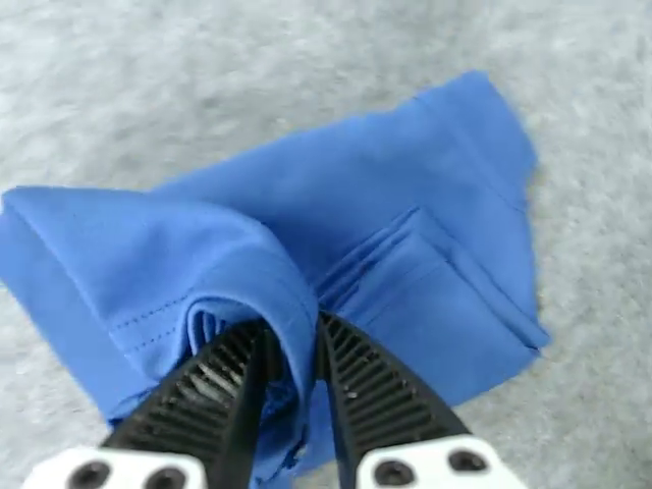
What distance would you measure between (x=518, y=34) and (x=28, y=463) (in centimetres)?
28.4

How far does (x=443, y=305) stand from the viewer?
19.3 centimetres

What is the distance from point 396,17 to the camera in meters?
0.20

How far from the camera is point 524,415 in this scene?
21.5 cm

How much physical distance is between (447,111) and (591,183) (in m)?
0.08

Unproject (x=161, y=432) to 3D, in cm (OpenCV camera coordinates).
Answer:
(-2.7, 3.4, 8.2)

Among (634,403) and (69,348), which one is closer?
(69,348)

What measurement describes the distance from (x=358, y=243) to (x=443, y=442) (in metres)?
0.12

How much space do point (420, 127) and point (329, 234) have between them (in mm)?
58

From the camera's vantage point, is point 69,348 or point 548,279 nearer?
point 69,348

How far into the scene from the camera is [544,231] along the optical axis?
211mm

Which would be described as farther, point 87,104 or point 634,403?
point 634,403

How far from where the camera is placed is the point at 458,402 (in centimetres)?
19.6

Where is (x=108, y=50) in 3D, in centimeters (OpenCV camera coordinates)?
(-8.6, -7.9, 19.3)

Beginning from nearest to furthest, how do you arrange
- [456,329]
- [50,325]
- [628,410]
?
[50,325] → [456,329] → [628,410]

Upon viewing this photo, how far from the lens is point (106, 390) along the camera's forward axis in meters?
0.17

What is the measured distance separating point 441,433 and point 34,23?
0.705 ft

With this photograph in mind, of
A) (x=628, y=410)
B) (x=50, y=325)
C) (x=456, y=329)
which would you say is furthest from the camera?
(x=628, y=410)

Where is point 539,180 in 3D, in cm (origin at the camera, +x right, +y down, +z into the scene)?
(10.1, -2.7, 20.9)

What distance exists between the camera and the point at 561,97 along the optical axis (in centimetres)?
20.8

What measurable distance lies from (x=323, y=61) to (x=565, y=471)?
0.718 ft

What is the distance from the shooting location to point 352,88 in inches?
7.91

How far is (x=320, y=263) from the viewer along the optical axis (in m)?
0.19
